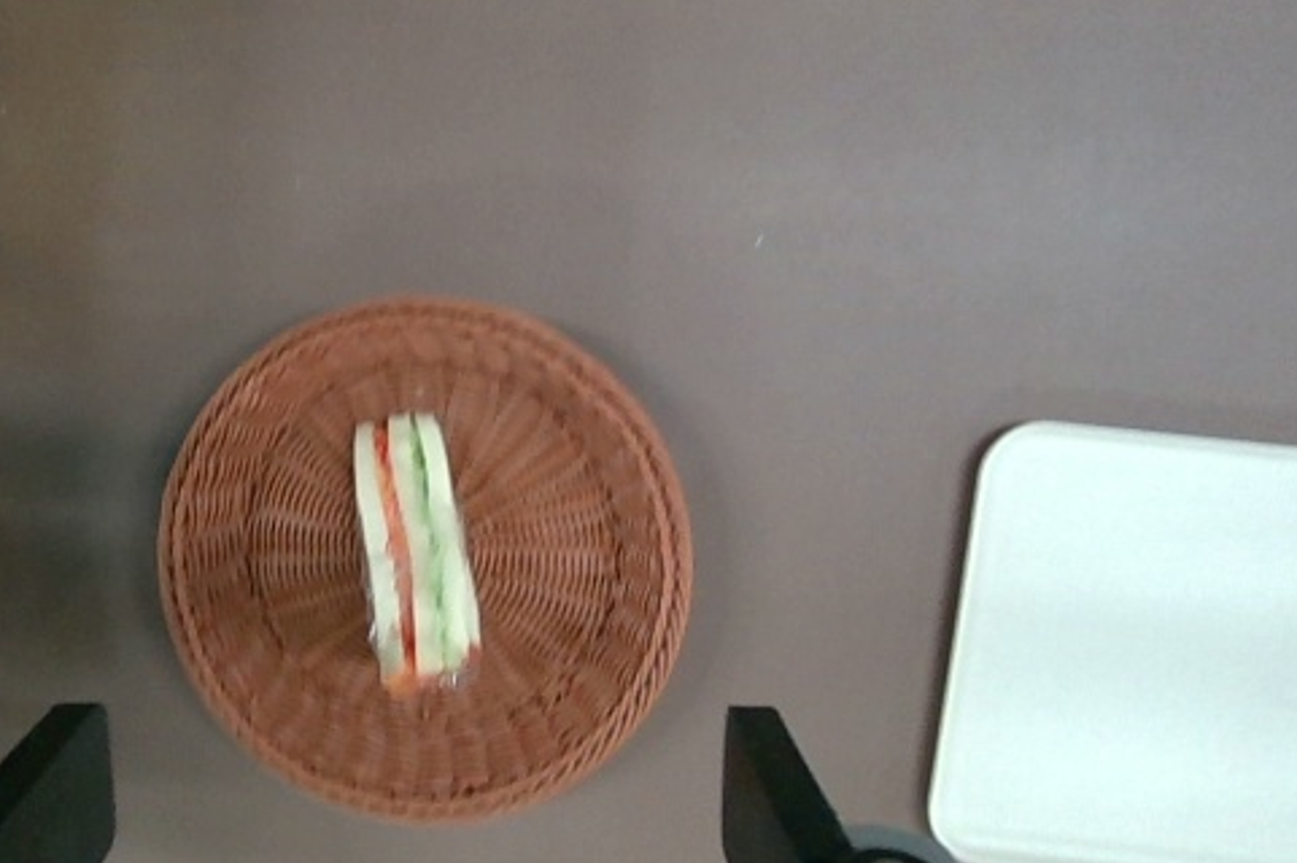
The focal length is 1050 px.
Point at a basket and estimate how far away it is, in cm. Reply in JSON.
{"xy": [564, 478], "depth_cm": 59.8}
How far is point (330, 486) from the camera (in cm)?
61.0
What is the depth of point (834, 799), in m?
0.620
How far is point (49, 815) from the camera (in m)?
0.128
